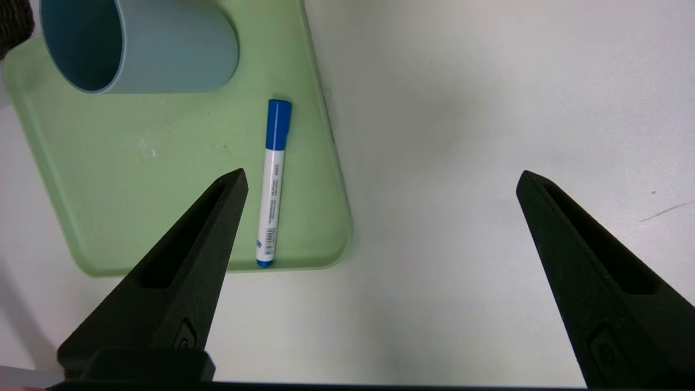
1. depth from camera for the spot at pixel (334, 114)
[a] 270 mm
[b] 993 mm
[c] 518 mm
a
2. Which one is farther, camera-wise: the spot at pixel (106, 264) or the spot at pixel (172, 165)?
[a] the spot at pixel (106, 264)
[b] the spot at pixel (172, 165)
a
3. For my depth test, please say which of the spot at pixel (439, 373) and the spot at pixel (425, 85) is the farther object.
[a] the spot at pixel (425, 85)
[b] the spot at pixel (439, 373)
b
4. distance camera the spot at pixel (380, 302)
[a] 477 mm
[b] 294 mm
b
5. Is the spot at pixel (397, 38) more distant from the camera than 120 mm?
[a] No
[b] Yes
b
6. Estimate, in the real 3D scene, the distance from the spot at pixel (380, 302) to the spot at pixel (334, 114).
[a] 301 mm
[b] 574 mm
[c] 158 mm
c
